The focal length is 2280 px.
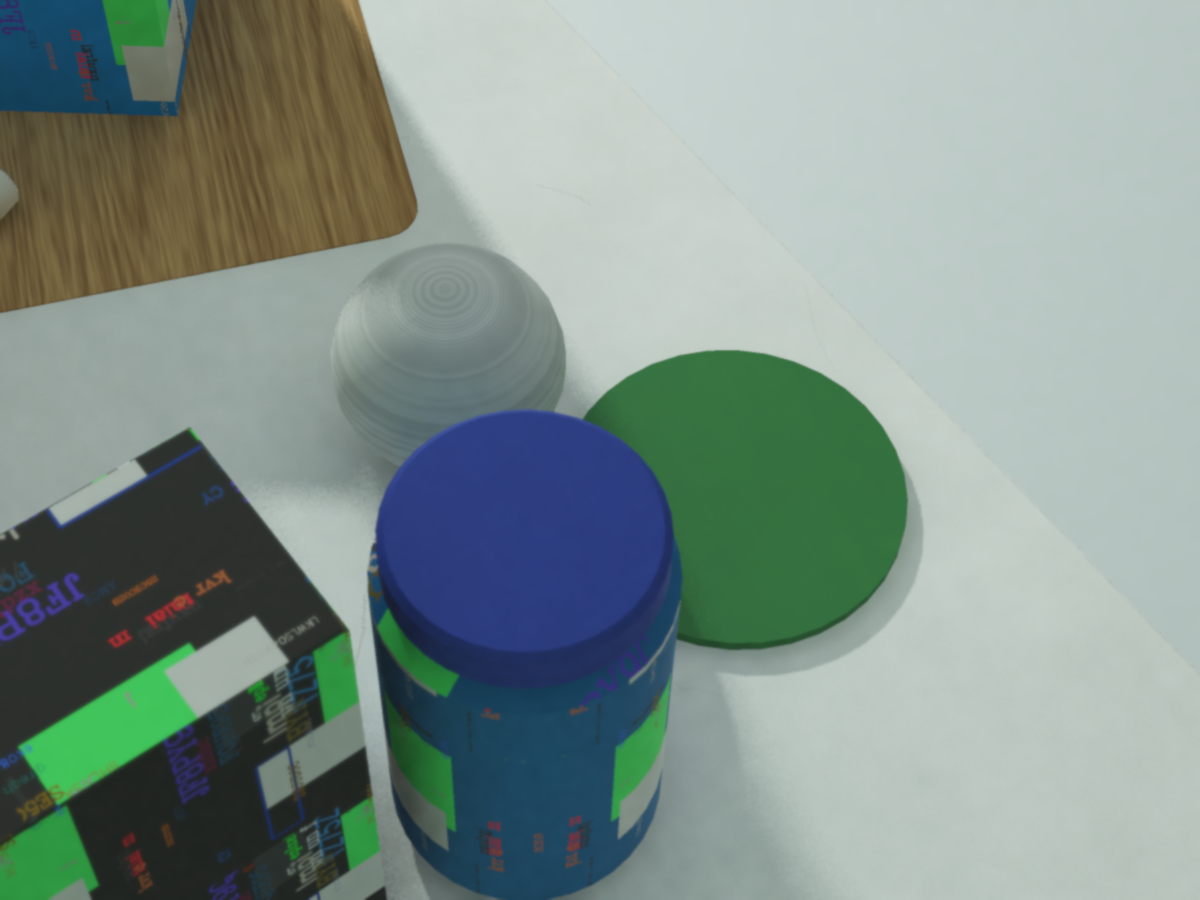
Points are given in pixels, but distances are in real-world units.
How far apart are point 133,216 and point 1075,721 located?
0.326 meters

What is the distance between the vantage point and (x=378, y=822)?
0.606 meters

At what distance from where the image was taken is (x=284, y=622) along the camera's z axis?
0.447 m

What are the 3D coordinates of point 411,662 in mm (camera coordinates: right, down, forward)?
(-42, 47, 505)

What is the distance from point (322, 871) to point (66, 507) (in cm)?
11.4

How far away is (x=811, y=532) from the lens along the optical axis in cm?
65.4

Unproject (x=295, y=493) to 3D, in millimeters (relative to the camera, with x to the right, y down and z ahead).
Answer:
(-88, 13, 662)

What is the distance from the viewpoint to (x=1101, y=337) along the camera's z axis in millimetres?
1741

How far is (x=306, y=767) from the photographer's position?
1.570 ft

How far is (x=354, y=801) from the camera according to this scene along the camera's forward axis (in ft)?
1.661

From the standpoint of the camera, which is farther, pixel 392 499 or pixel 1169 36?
pixel 1169 36

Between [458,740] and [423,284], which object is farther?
[423,284]

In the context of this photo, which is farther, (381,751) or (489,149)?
(489,149)

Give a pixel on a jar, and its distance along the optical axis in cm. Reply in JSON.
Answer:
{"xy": [525, 650], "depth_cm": 48.7}

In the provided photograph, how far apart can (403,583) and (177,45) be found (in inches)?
11.91

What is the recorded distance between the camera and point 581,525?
50.4 centimetres

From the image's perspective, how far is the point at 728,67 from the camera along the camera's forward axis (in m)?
1.886

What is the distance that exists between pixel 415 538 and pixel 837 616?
0.579 feet
